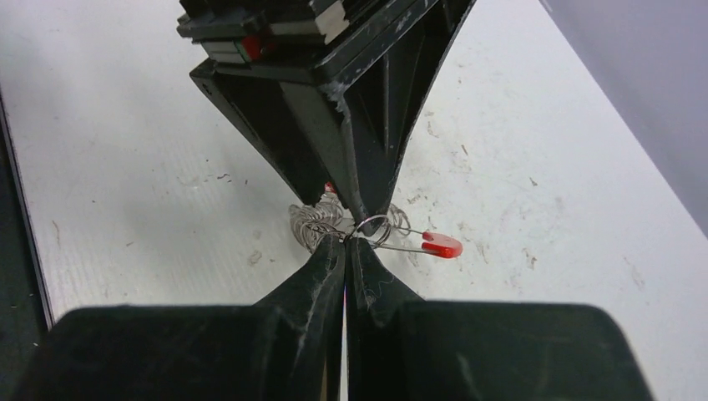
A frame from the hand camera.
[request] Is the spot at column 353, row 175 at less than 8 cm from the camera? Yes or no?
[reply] No.
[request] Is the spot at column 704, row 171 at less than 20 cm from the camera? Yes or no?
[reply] No.
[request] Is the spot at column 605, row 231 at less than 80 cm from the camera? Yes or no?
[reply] Yes.
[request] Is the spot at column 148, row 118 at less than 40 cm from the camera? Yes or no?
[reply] Yes.
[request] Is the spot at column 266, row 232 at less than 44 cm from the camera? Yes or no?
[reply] Yes.
